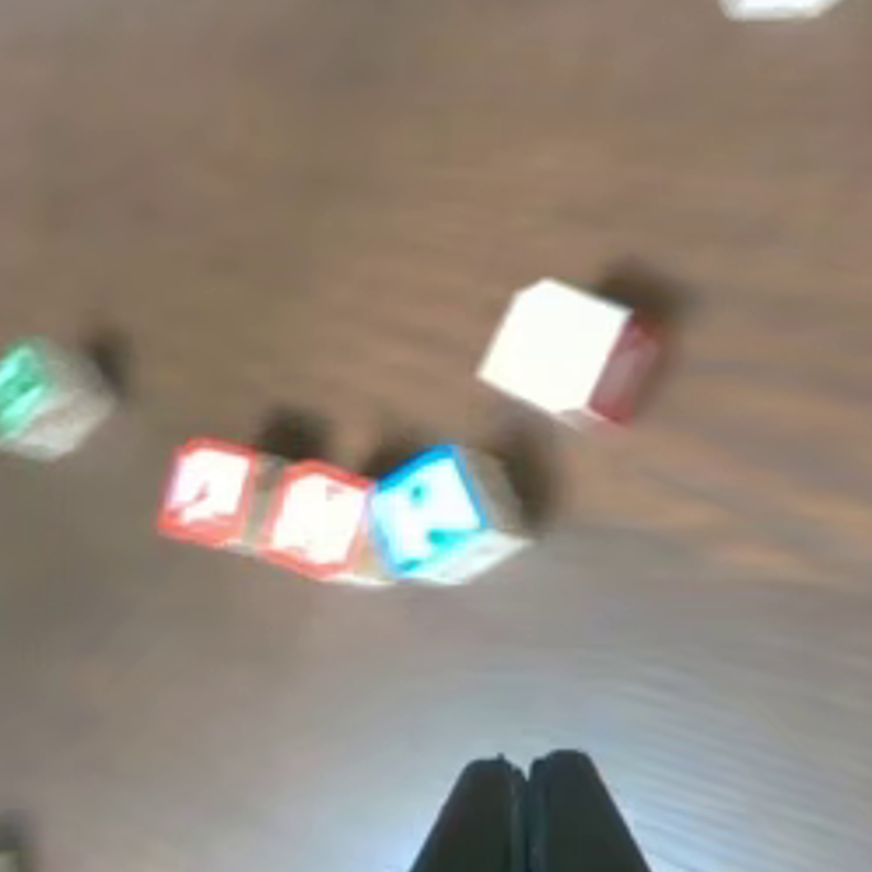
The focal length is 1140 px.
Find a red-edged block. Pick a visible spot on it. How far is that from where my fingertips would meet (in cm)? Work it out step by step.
Where the fingertips would meet: pixel (508, 842), depth ~ 9.5 cm
Red-edged block: pixel (222, 471), depth ~ 36.2 cm
Forward = object depth - fingertip depth = 36.2 - 9.5 = 26.7 cm
Right of the fingertips ~ -9.2 cm
Down from the fingertips ~ -2.0 cm
Total distance = sqrt(forward**2 + right**2 + down**2) = sqrt(26.7**2 + (-9.2)**2 + (-2.0)**2) = 28.3 cm
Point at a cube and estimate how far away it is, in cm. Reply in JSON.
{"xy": [43, 400], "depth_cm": 41.1}
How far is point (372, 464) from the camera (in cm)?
37.3
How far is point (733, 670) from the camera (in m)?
0.306
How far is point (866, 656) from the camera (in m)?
0.291
